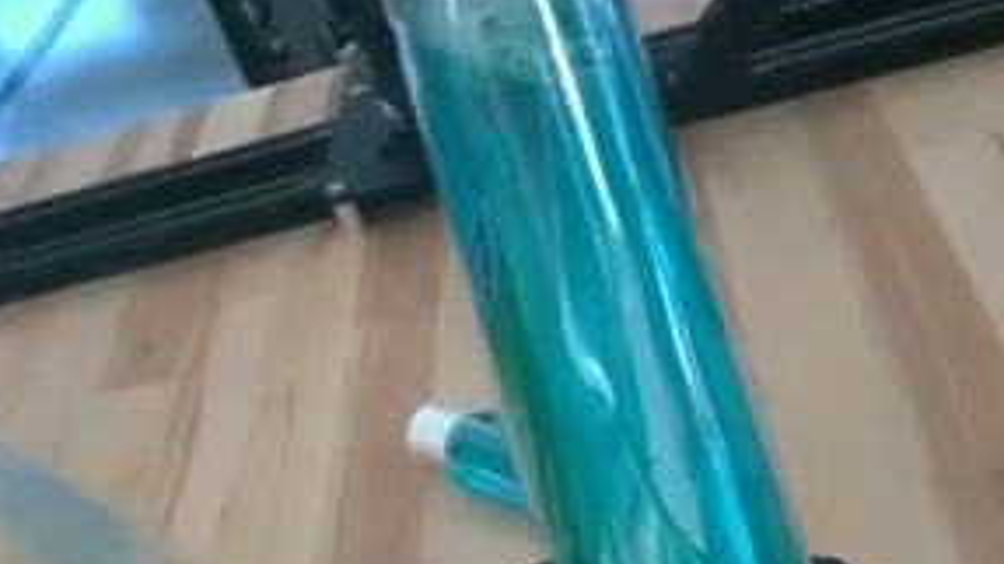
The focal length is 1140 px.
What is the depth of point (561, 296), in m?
0.087
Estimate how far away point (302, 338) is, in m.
0.529
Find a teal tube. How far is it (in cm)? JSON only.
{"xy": [592, 345], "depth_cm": 8.6}
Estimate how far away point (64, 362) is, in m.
0.566
